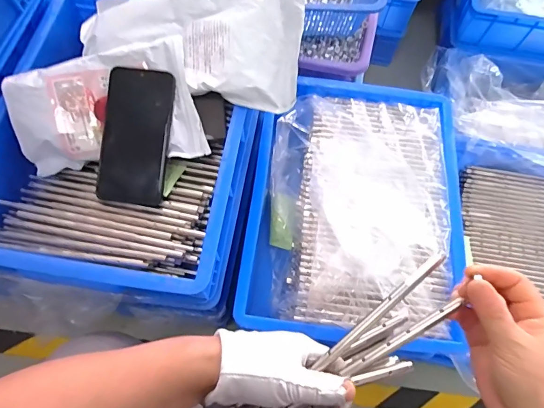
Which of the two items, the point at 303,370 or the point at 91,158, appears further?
the point at 91,158

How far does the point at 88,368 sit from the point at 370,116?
517mm

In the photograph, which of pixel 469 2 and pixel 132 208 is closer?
pixel 132 208

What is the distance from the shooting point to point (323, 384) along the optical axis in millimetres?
286

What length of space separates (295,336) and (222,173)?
0.198 meters

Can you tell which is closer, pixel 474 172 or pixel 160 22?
pixel 160 22

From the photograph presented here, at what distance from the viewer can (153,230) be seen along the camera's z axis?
43.5 centimetres

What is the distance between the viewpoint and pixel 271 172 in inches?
22.44

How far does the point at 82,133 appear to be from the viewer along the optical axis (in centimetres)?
44.2

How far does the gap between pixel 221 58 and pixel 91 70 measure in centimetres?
15.5

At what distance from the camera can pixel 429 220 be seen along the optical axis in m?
0.530

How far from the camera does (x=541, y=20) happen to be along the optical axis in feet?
2.823

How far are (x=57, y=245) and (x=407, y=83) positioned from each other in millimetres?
991

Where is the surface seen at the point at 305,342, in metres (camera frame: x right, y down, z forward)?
(0.029, 0.118, 0.318)

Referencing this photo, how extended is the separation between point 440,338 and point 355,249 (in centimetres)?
15.5

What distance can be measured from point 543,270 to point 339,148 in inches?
17.84

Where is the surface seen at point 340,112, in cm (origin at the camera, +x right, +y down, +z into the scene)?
(11.2, -14.9, 60.5)

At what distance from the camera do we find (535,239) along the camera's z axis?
69.9cm

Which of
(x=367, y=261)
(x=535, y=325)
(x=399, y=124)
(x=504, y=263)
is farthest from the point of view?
(x=504, y=263)

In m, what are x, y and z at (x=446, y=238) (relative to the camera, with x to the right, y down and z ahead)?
(0.241, 0.047, 0.511)

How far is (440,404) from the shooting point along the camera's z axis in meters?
0.704

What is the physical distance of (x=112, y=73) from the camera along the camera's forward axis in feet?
1.461

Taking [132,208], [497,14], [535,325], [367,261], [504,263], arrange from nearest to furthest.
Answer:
1. [535,325]
2. [132,208]
3. [367,261]
4. [504,263]
5. [497,14]
